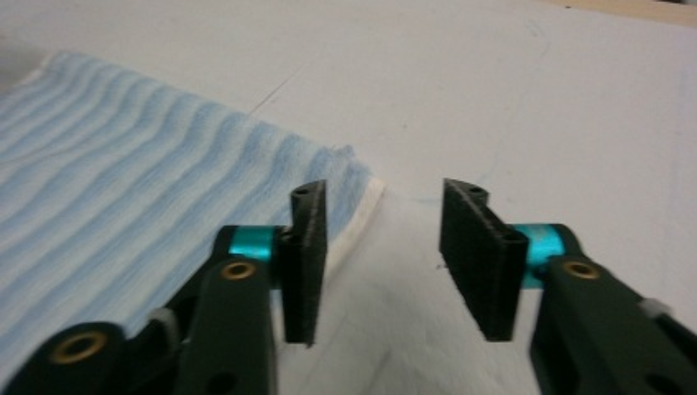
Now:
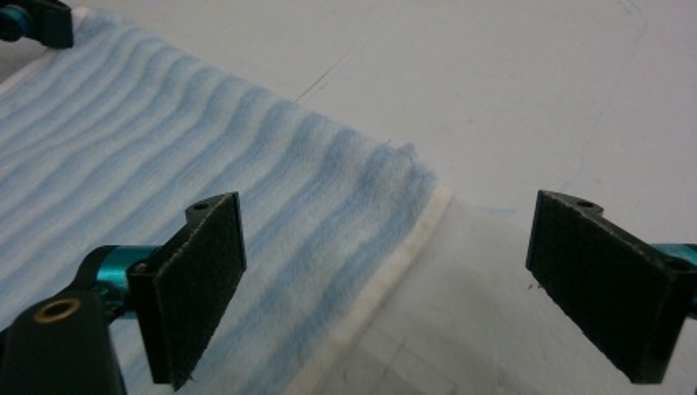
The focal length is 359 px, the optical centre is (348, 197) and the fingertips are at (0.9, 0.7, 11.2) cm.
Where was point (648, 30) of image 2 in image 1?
[550, 49]
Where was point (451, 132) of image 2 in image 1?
[386, 135]
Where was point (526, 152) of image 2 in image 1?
[451, 150]
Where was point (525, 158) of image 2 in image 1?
[449, 156]
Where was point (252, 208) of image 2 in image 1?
[208, 208]
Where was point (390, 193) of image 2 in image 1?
[332, 189]
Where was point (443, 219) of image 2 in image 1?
[378, 209]
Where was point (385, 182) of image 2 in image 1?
[326, 179]
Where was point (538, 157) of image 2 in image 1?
[460, 154]
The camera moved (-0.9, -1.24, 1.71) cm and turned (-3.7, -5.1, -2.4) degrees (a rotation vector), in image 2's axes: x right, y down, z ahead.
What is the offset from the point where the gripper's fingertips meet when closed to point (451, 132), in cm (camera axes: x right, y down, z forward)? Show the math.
Match in image 1: (386, 135)
Lens distortion: small
Without the rotation = (386, 135) rotated by (3.7, 5.1, 2.4) degrees = (423, 112)
Disparity in x = 423 - 451 = -28 px
Pixels from centre = 423 - 348 = 75 px
Depth = (focal length · move right - pixels from centre · move ahead) / disparity = (359 · (-0.9) - 75 · 1.71) / (-28) = (-323.1 - 128.25) / (-28) = -451.35 / (-28) = 16.1 cm
Right of the camera = (x - centre x) · depth / focal length = (451 - 348) · 16.1 / 359 = 4.6 cm
Down from the camera = (y - centre y) · depth / focal length = (132 - 197) · 16.1 / 359 = -2.9 cm
Offset = (right, down, depth) - fingertips = (4.6, -2.9, 16.1) - (0.9, 0.7, 11.2) = (3.7, -3.6, 4.9) cm
If I closed now, would that point be between the fingertips? no
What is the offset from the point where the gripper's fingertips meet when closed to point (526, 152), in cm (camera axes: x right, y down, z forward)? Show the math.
Match in image 1: (451, 150)
Lens distortion: small
Without the rotation = (451, 150) rotated by (3.7, 5.1, 2.4) degrees = (490, 130)
Disparity in x = 490 - 526 = -36 px
Pixels from centre = 490 - 348 = 142 px
Depth = (focal length · move right - pixels from centre · move ahead) / disparity = (359 · (-0.9) - 142 · 1.71) / (-36) = (-323.1 - 242.82) / (-36) = -565.92 / (-36) = 15.7 cm
Right of the camera = (x - centre x) · depth / focal length = (526 - 348) · 15.7 / 359 = 7.8 cm
Down from the camera = (y - centre y) · depth / focal length = (152 - 197) · 15.7 / 359 = -2.0 cm
Offset = (right, down, depth) - fingertips = (7.8, -2.0, 15.7) - (0.9, 0.7, 11.2) = (6.9, -2.7, 4.5) cm
If I closed now, would that point be between the fingertips? no
